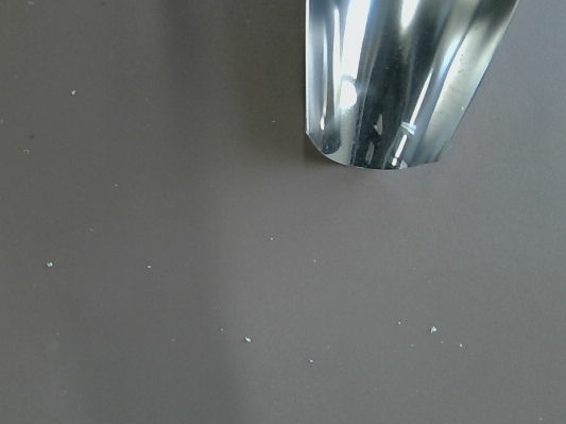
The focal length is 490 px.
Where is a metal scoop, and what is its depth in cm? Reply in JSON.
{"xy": [412, 3], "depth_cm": 23.8}
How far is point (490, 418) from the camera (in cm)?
27.8
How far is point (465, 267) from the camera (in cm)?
27.1
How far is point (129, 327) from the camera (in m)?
0.279
